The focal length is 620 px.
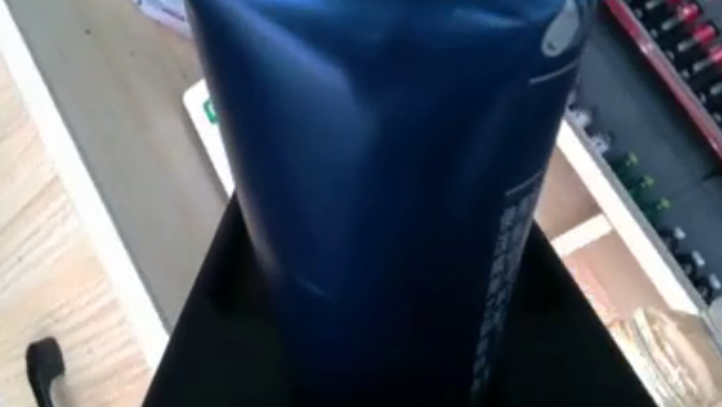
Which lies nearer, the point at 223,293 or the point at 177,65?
the point at 223,293

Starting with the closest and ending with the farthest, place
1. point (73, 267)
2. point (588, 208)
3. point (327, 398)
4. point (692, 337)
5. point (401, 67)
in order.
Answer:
point (401, 67), point (327, 398), point (73, 267), point (692, 337), point (588, 208)

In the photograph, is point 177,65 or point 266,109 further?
point 177,65

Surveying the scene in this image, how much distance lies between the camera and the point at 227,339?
78 mm

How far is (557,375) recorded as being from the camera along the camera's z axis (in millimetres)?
76

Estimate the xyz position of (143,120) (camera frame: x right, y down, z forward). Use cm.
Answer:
(-13.6, -5.2, 37.7)

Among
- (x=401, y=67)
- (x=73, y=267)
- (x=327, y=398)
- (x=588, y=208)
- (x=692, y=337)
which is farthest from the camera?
(x=588, y=208)

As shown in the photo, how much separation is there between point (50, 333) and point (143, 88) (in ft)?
0.524

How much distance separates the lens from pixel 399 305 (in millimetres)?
63

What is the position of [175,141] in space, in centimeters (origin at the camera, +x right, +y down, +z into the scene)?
(-11.9, -4.0, 39.1)

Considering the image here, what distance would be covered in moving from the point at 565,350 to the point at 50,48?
0.351 m

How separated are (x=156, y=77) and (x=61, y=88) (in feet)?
0.277

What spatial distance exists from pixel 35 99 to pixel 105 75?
0.055 m

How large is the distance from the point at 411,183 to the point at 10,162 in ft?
1.143

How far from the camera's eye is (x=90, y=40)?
375 millimetres

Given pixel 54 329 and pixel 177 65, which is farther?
pixel 177 65

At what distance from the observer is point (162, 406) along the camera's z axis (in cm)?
7.0

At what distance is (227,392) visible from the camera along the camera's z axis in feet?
0.237

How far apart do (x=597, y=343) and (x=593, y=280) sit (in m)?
0.624

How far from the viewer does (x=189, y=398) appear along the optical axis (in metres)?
0.071

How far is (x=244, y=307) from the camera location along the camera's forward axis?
8.2cm

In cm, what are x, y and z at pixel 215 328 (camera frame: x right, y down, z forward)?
(-1.8, 1.6, 7.9)

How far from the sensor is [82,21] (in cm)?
37.8
